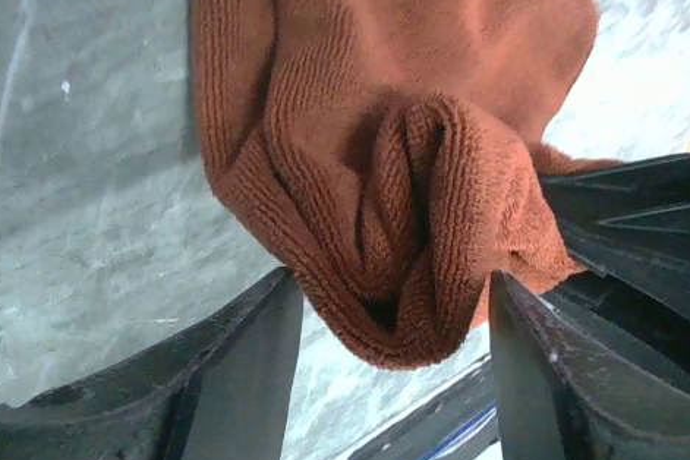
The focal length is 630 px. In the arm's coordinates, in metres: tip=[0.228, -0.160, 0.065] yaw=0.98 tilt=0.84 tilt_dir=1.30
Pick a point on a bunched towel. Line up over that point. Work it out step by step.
Bunched towel: at (388, 38)
Going straight down, the gripper lands at: (395, 277)
Offset right in the picture: about 0.041 m
Offset up in the picture: about 0.035 m
Picture right, in the arm's axes = (cos(yaw), sin(yaw)) = (cos(0.98), sin(0.98)) = (0.557, 0.830)
Picture up, in the arm's axes = (-sin(yaw), cos(yaw)) = (-0.830, 0.557)
Move = offset right * picture right + offset up * picture up = 0.041 * (0.557, 0.830) + 0.035 * (-0.830, 0.557) = (-0.006, 0.054) m
New position = tip + move = (0.228, -0.160) + (-0.006, 0.054) = (0.222, -0.106) m
Distance to move = sqrt((-0.006)^2 + 0.054^2) = 0.054 m
Lined up to begin with (within 0.02 m)? 0.054 >= 0.02, so no
